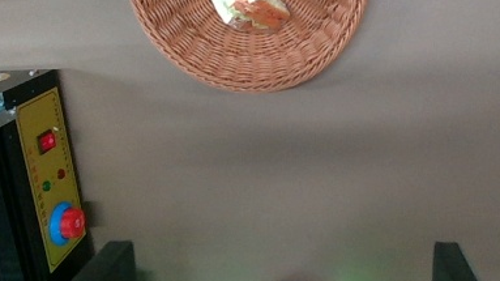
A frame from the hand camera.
Operator: fingers to the sandwich how far
A rough figure will do. Spell it out.
Robot: Forty-one centimetres.
